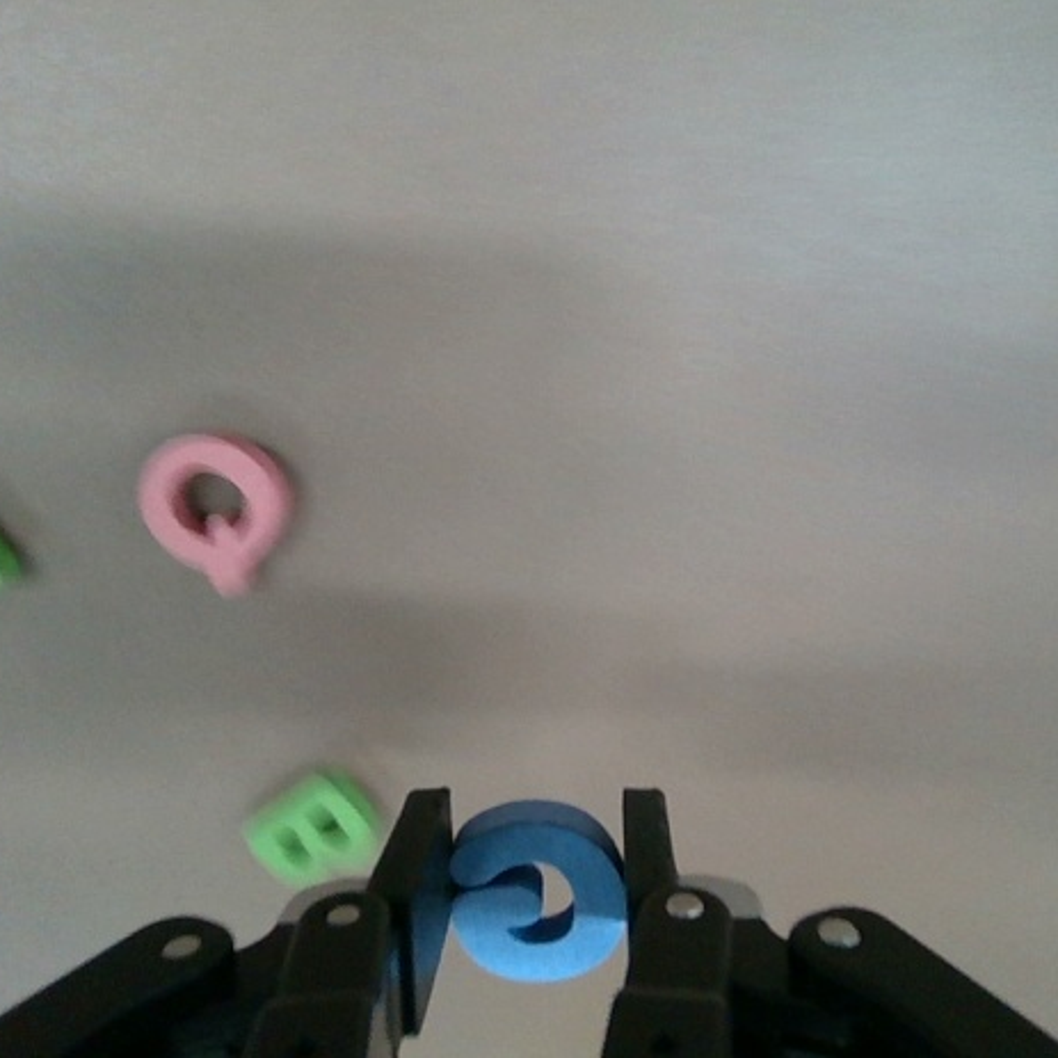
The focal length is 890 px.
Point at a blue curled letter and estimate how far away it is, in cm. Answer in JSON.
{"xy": [524, 944], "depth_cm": 14.5}
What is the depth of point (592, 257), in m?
0.205
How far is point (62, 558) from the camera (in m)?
0.220
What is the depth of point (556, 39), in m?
0.190
